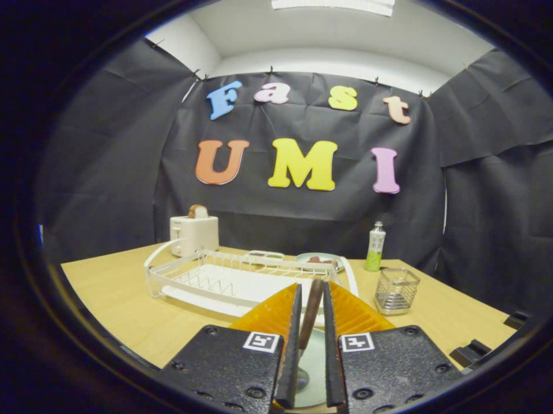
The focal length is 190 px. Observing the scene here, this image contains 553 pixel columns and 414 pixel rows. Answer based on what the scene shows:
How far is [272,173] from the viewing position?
37.19 inches

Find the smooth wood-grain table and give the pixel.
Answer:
[114,287]

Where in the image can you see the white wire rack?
(230,279)

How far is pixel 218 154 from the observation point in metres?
0.970

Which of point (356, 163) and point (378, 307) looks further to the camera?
point (356, 163)

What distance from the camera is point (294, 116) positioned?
957 mm

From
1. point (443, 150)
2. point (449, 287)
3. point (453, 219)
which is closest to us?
point (449, 287)

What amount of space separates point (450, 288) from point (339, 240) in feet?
2.032

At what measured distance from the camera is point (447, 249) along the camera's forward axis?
0.667 metres

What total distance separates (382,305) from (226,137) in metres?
1.101

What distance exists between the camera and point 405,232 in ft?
2.700

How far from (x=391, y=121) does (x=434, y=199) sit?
0.644m

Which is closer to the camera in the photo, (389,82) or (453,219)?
(453,219)

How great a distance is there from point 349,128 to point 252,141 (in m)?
0.562

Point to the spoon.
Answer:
(310, 313)

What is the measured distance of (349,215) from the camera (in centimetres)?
89.0

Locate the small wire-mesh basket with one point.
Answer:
[397,290]

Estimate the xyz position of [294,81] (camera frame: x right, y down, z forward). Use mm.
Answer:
(56, -985, 979)

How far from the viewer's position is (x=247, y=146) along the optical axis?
963 mm

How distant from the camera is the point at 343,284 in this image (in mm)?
467

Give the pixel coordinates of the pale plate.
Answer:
(316, 368)

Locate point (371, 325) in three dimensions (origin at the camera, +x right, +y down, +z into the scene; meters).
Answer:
(0.044, 0.071, 0.067)
